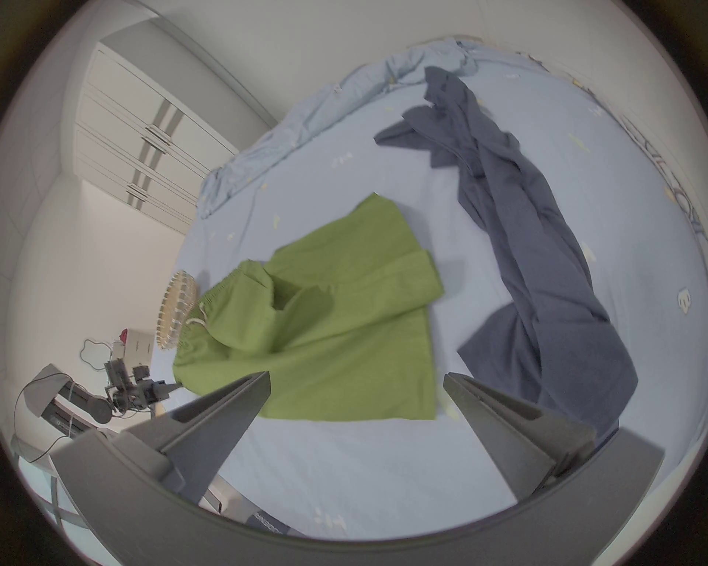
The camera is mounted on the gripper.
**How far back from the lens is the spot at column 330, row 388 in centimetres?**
21.0 cm

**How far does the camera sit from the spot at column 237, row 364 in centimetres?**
24.7 cm

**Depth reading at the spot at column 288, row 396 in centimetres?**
22.7 cm

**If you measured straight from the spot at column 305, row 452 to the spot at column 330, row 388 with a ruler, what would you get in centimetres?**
10.1 cm

